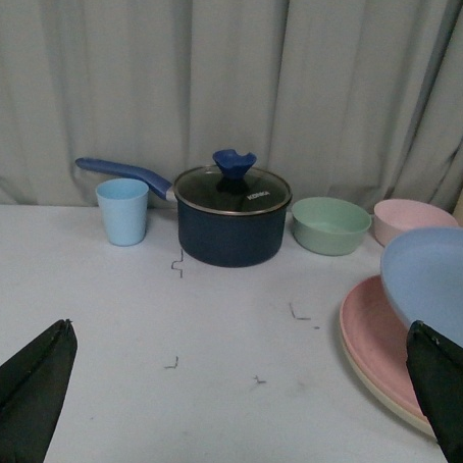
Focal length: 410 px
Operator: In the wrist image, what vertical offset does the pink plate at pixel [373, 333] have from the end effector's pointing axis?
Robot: down 24.2 cm
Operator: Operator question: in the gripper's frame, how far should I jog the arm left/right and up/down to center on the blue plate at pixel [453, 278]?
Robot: right 26.5 cm; down 18.2 cm
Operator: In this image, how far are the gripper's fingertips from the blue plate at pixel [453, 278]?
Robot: 42.1 cm
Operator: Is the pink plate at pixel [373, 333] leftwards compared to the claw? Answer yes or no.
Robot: no
